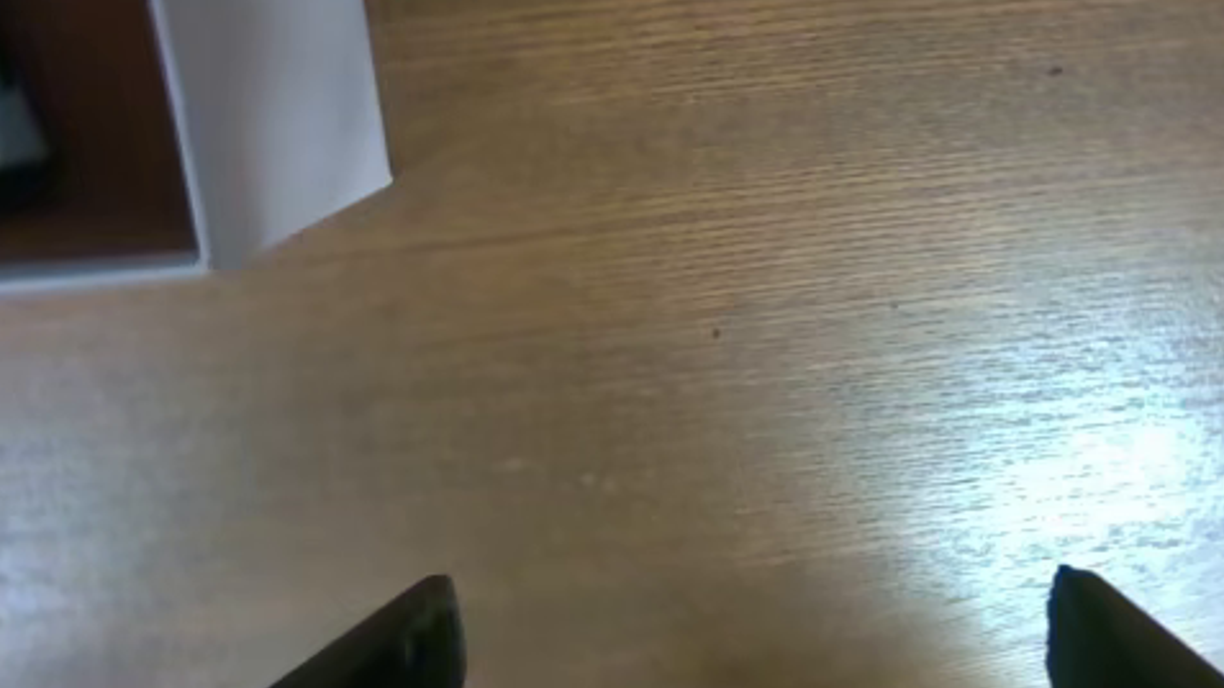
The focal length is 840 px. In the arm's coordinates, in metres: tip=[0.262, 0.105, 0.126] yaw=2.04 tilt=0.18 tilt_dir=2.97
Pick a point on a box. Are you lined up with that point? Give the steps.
Box: pixel (211, 168)
Going straight down, the gripper lands at: (675, 303)
Gap right in the picture ≈ -0.071 m
Gap up in the picture ≈ 0.047 m
Picture right, in the arm's axes = (cos(yaw), sin(yaw)) = (cos(2.04), sin(2.04)) = (-0.452, 0.892)
Picture up, in the arm's axes = (-sin(yaw), cos(yaw)) = (-0.892, -0.452)
Move = gap right × picture right + gap up × picture up = -0.071 × (-0.452, 0.892) + 0.047 × (-0.892, -0.452) = (-0.010, -0.085) m
New position = tip + move = (0.262, 0.105) + (-0.010, -0.085) = (0.252, 0.020) m
Length of the move = √((-0.010)² + (-0.085)²) = 0.086 m
Lined up (within 0.02 m)? 0.086 ≥ 0.02, so no
